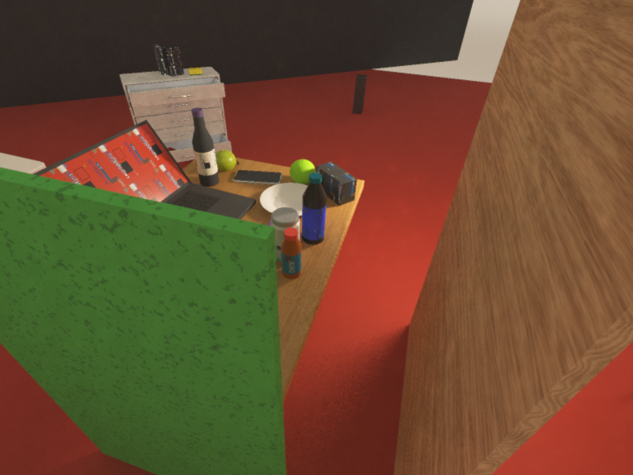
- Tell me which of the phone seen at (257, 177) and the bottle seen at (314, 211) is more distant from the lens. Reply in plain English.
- Between the phone seen at (257, 177) and the bottle seen at (314, 211), the greater distance from the camera belongs to the phone.
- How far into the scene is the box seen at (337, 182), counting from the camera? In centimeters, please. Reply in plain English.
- Judging by eye, the box seen at (337, 182) is 100.2 centimetres from the camera.
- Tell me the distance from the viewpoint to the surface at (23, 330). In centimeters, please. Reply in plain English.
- In camera coordinates, the surface at (23, 330) has a depth of 63.0 centimetres.
